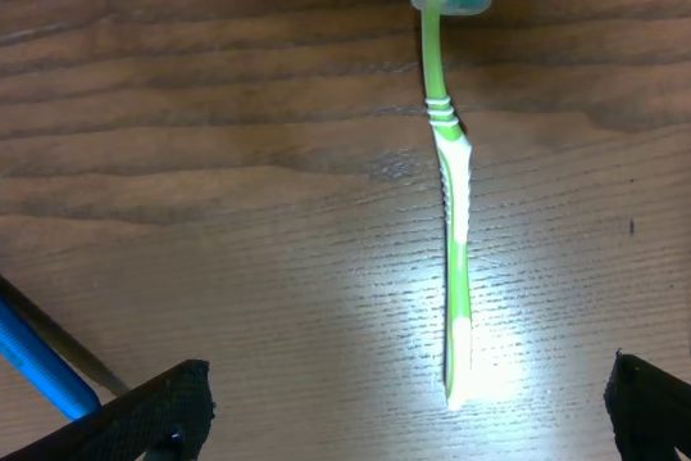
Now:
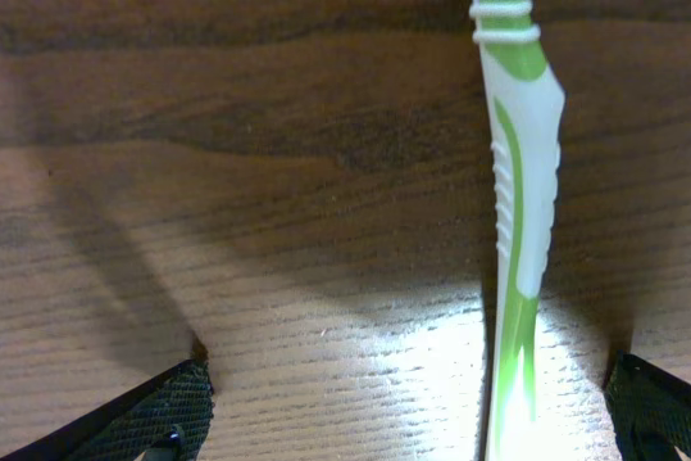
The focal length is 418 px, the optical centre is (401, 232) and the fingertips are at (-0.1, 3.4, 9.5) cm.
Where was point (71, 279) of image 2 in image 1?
[220, 239]
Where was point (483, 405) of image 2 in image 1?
[446, 316]
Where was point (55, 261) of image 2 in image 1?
[215, 228]
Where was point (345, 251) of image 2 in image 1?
[368, 223]
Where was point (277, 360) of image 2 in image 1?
[327, 286]
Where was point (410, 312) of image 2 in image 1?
[402, 258]
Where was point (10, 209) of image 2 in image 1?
[197, 201]
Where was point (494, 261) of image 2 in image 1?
[446, 228]
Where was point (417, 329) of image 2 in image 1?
[406, 269]
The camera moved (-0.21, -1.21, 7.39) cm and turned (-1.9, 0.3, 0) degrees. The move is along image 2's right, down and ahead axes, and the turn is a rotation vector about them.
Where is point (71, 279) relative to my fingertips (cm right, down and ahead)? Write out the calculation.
Same point in image 1: (220, 239)
Lens distortion: small
With the camera's turn undone = (220, 239) rotated by (1.9, -0.3, 0) degrees = (217, 225)
Shift in x = 217 - 71 = 146 px
Pixels from centre = 217 - 401 = -184 px
Depth = (focal length × move right - pixels from centre × move ahead) / shift = (418 × (-0.21) - (-184) × 7.39) / 146 = (-87.78 - (-1359.76)) / 146 = 1271.98 / 146 = 8.7 cm
Right of the camera = (x - centre x) × depth / focal length = (71 - 401) × 8.7 / 418 = -6.9 cm
Down from the camera = (y - centre y) × depth / focal length = (279 - 232) × 8.7 / 418 = 1.0 cm
Offset = (right, down, depth) - fingertips = (-6.9, 1.0, 8.7) - (-0.1, 3.4, 9.5) = (-6.8, -2.4, -0.8) cm
Between the fingers? no
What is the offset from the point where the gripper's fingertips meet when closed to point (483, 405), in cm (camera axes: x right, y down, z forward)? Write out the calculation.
Same point in image 1: (446, 316)
Lens distortion: small
With the camera's turn undone = (446, 316) rotated by (1.9, -0.3, 0) degrees = (444, 302)
Shift in y = 302 - 405 = -103 px
Pixels from centre = 302 - 232 = 70 px
Depth = (focal length × move down - pixels from centre × move ahead) / shift = (418 × (-1.21) - 70 × 7.39) / (-103) = (-505.78 - 517.3) / (-103) = -1023.08 / (-103) = 9.9 cm
Right of the camera = (x - centre x) × depth / focal length = (483 - 401) × 9.9 / 418 = 1.9 cm
Down from the camera = (y - centre y) × depth / focal length = (405 - 232) × 9.9 / 418 = 4.1 cm
Offset = (right, down, depth) - fingertips = (1.9, 4.1, 9.9) - (-0.1, 3.4, 9.5) = (2.0, 0.7, 0.4) cm
Between the fingers? maybe
